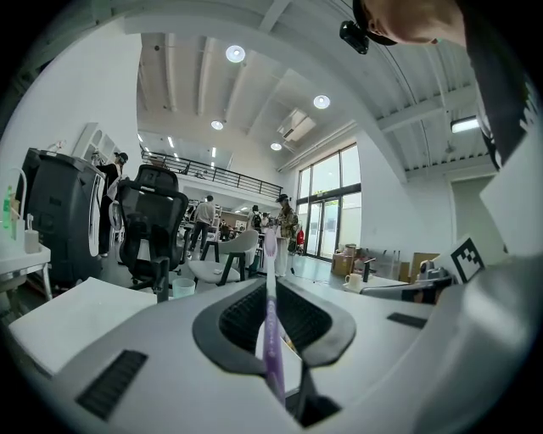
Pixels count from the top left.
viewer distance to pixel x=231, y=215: 270.1 inches.
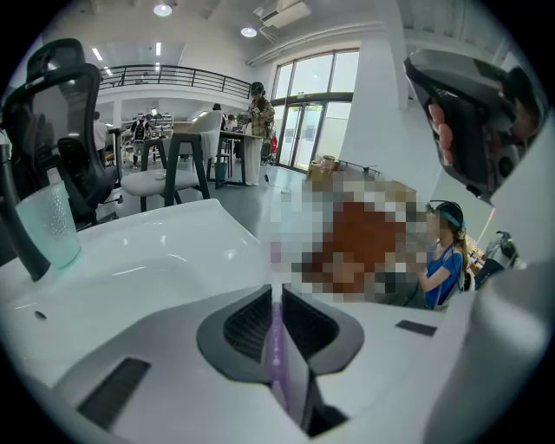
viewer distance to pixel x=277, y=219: 49.1 inches.
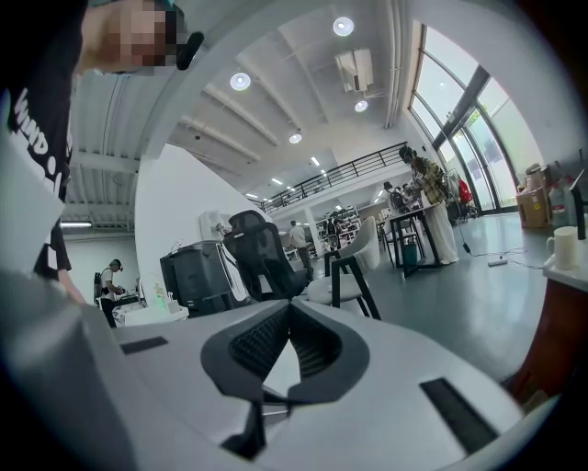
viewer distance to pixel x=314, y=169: 269.0 inches.
